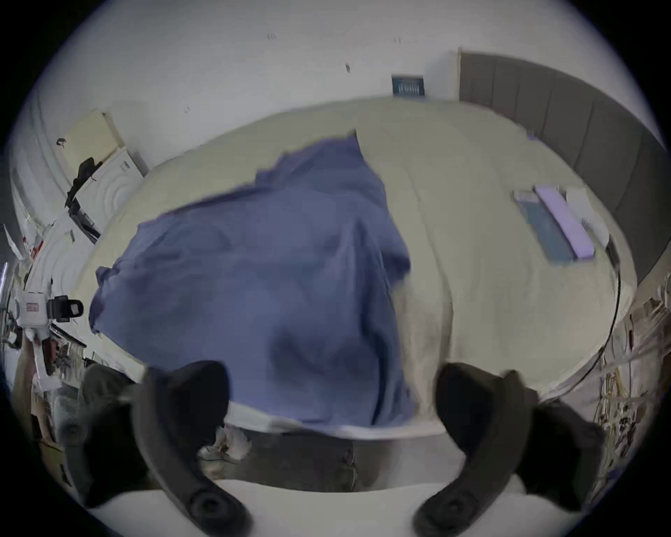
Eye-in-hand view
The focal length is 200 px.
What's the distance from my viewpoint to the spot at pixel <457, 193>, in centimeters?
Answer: Maybe 25.7 cm.
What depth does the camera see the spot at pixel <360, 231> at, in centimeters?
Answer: 23.3 cm, roughly.
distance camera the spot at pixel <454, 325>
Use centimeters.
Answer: 16.0 cm.
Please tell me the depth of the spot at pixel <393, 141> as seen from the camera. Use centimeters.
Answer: 38.8 cm or so.
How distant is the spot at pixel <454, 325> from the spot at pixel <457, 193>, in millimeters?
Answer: ~212 mm
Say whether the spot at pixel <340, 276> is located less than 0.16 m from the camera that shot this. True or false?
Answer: false
